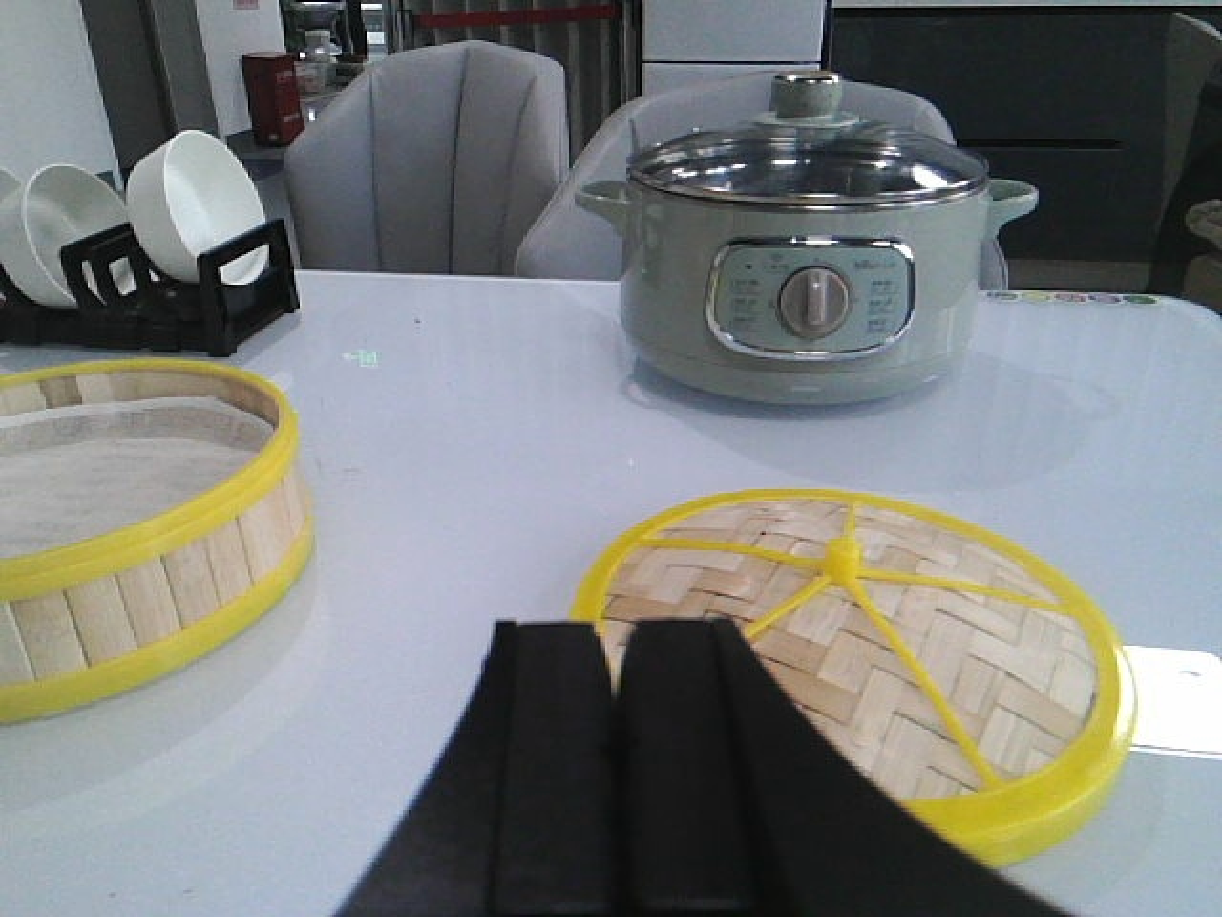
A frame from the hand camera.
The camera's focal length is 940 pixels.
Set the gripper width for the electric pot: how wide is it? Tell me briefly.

The electric pot measures 0.256 meters across.

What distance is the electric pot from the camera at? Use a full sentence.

The distance between the camera and the electric pot comes out to 0.541 meters.

